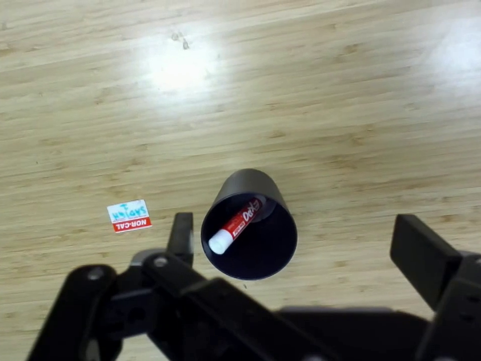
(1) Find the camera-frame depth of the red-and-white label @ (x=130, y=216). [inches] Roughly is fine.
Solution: Somewhere near 19 inches.
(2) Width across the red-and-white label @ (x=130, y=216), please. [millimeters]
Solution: Around 50 millimeters, I'd say.
